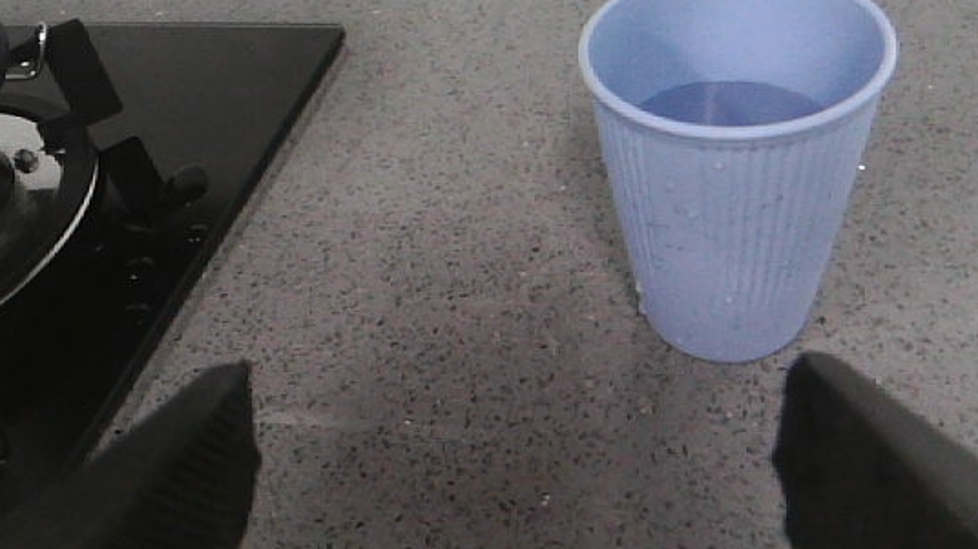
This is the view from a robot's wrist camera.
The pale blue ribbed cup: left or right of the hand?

Looks like right.

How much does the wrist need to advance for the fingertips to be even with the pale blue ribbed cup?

11.3 centimeters ahead.

